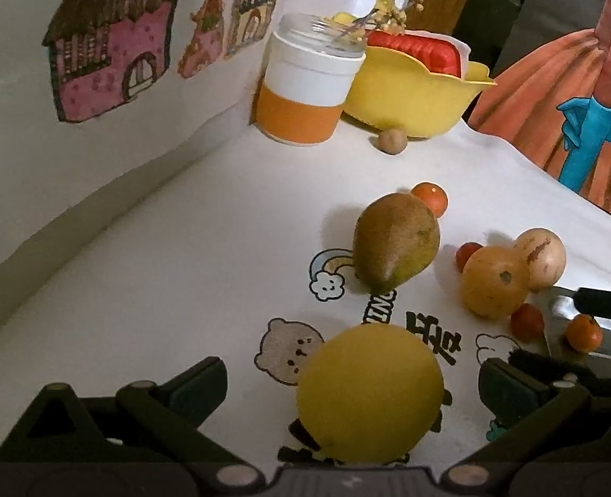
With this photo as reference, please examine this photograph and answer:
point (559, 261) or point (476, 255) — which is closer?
point (476, 255)

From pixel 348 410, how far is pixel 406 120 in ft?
1.091

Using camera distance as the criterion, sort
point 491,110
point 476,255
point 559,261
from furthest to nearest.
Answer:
point 491,110, point 559,261, point 476,255

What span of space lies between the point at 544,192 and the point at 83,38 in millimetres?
508

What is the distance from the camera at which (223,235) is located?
241 mm

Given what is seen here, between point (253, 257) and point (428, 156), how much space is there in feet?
0.878

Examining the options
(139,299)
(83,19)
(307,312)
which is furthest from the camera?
(307,312)

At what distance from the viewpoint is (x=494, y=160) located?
1.539 ft

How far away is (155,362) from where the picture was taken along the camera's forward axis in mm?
167

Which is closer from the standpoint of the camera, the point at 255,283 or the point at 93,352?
the point at 93,352

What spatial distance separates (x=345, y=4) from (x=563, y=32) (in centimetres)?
45.8

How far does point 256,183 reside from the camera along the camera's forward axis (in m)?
0.291

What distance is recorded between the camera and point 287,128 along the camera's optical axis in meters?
0.338

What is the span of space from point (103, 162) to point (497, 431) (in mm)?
251

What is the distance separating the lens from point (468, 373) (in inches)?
8.00

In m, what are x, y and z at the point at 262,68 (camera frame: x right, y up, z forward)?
(-0.042, 0.162, 0.331)

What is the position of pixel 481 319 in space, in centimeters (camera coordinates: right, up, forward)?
(11.5, -4.7, 23.9)

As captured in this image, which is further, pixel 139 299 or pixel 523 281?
pixel 523 281

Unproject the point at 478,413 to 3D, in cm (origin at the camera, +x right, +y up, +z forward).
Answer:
(9.1, -8.8, 18.3)

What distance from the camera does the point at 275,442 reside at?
15.3cm

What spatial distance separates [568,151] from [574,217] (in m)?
0.391

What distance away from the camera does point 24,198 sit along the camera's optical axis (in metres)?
0.139

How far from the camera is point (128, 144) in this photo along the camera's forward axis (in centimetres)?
19.6
